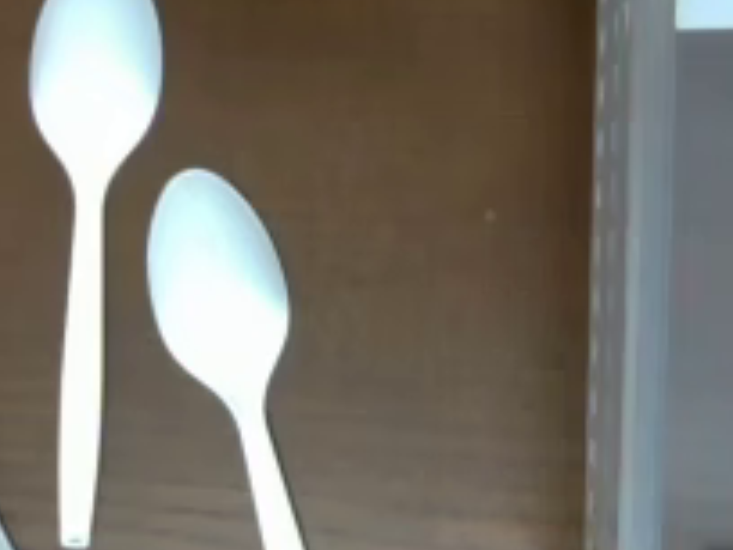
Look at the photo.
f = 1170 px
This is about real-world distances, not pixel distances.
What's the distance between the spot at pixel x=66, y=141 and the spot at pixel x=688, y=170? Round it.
roughly 7 inches
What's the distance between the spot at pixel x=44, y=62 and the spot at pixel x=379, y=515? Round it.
roughly 6 inches
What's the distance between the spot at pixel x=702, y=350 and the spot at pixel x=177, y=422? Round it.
roughly 6 inches
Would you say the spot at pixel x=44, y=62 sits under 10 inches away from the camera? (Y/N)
N
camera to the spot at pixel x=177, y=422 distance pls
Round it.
roughly 13 inches
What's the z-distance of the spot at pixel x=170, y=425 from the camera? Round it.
roughly 13 inches
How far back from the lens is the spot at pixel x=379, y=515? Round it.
roughly 13 inches
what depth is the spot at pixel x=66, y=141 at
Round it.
roughly 13 inches
